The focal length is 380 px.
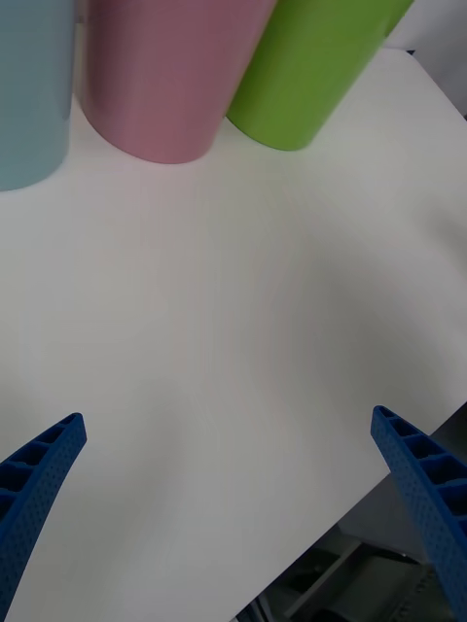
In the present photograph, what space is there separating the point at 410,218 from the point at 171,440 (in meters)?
0.457

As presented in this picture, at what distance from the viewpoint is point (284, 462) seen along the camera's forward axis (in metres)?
0.317

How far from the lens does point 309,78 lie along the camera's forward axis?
413 millimetres

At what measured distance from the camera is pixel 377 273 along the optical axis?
46.3cm

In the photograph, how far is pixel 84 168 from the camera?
1.221 ft

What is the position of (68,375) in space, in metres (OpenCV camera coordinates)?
(-0.121, 0.047, 0.283)

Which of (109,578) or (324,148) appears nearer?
(109,578)

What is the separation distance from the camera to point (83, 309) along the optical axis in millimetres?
308

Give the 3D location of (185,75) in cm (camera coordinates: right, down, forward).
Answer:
(-4.0, -20.5, 32.7)

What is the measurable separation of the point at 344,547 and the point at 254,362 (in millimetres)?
424

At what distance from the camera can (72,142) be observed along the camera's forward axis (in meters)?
0.381

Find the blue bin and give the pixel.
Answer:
(30, 97)

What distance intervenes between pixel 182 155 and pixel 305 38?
0.167m

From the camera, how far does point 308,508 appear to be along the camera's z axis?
30.9cm

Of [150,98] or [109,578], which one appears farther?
[150,98]

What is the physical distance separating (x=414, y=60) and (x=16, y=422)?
98.5 centimetres

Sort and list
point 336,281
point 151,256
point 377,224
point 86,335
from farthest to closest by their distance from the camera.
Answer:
1. point 377,224
2. point 336,281
3. point 151,256
4. point 86,335

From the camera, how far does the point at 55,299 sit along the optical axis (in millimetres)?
303
